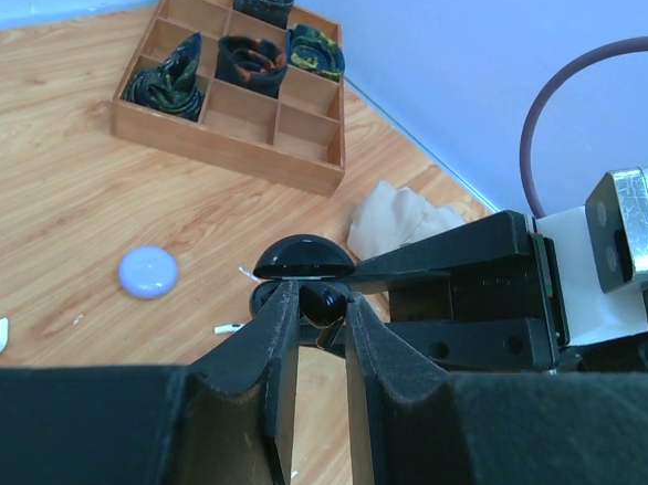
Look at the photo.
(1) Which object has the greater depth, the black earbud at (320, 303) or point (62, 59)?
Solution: Point (62, 59)
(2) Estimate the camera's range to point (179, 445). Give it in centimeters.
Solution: Around 3.7 centimeters
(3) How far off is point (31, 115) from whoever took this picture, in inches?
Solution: Around 17.5 inches
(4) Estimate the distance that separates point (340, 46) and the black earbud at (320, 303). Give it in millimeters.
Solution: Around 626 millimeters
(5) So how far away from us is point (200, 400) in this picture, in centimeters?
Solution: Around 4.1 centimeters
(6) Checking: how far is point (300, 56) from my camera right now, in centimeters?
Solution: Around 61.8 centimeters
